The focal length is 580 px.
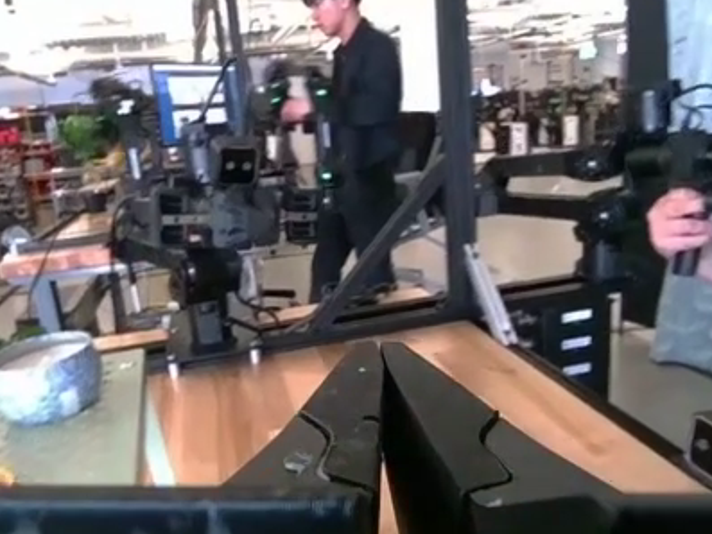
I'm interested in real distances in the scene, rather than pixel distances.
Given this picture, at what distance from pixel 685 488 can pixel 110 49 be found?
479.6cm

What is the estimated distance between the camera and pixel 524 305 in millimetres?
878

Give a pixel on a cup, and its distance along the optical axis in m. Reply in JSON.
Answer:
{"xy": [43, 377], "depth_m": 0.305}

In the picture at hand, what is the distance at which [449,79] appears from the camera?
30.27 inches

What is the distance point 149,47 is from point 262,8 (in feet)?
3.194

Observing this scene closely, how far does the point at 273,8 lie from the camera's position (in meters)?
4.059

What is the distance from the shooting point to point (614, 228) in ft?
2.879

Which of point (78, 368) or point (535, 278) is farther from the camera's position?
point (535, 278)

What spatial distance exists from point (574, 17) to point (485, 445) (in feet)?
16.432

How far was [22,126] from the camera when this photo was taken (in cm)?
448.6

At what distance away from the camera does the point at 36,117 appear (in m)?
4.474

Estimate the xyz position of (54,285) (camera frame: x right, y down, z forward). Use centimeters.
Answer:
(-93.2, 5.9, 174.4)

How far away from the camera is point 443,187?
2.638 feet

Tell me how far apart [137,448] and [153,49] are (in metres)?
4.672

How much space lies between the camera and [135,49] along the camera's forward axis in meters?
4.356

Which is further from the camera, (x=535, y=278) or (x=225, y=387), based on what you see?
(x=535, y=278)

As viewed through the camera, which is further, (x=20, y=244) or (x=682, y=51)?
(x=682, y=51)

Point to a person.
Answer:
(356, 122)

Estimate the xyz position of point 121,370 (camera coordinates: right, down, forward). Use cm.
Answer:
(-15.8, 6.9, 38.1)
